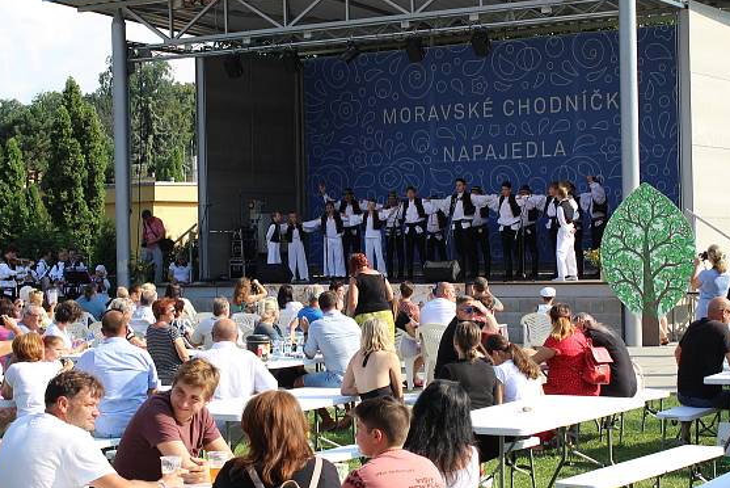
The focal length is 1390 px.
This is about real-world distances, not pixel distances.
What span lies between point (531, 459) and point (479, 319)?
2257 mm

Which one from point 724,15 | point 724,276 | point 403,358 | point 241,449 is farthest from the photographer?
point 724,15

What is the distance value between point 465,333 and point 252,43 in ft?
52.7

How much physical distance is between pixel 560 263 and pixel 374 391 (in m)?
10.5

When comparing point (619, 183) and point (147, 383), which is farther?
point (619, 183)

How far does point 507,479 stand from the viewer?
27.4 ft

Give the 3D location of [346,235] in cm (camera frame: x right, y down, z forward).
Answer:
(-28, -13, 2102)

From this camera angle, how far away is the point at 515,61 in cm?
2194

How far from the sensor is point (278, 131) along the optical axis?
78.3 ft

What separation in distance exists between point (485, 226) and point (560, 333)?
36.6ft

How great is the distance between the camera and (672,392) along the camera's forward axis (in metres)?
11.9

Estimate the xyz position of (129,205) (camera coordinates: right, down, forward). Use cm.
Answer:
(-344, -56, 2030)

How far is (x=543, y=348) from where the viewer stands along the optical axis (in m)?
8.90

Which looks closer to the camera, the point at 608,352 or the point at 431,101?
the point at 608,352

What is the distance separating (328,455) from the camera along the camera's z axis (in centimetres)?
627

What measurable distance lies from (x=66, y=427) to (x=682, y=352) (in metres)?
5.35

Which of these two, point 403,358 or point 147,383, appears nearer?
point 147,383

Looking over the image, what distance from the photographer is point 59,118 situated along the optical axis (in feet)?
114

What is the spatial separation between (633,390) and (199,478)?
436 cm

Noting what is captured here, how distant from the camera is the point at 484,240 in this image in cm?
1982

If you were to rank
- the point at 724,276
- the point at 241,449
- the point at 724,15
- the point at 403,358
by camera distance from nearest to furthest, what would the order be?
the point at 241,449
the point at 403,358
the point at 724,276
the point at 724,15

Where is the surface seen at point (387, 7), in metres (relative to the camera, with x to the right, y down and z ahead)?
(0.34, -3.65, 21.55)

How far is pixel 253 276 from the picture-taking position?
72.5ft
